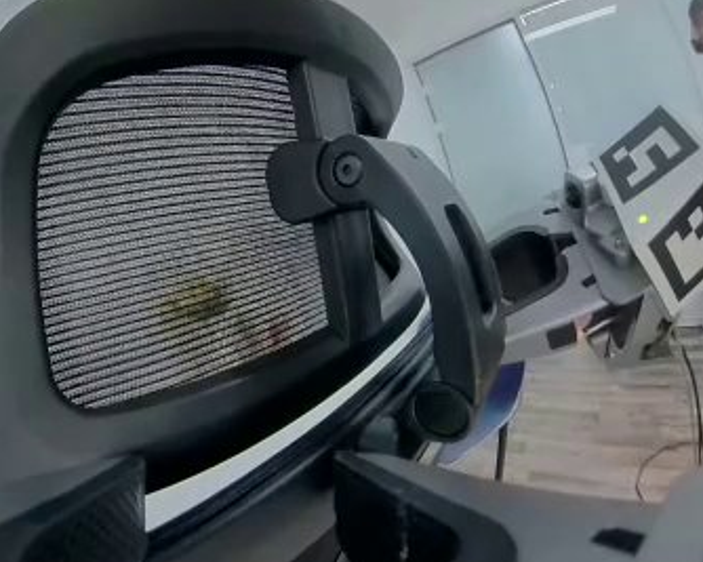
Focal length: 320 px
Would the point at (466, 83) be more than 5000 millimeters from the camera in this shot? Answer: no
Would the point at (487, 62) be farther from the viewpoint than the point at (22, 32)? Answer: yes
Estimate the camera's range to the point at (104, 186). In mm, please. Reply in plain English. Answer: It's about 77 millimeters away.
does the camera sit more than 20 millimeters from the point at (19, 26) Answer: yes
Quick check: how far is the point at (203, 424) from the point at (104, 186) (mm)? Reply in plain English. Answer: Around 83 millimeters, point to point.
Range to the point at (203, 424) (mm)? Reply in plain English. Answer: Approximately 84 millimeters.
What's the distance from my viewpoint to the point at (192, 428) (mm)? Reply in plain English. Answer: I'd say 82 millimeters.
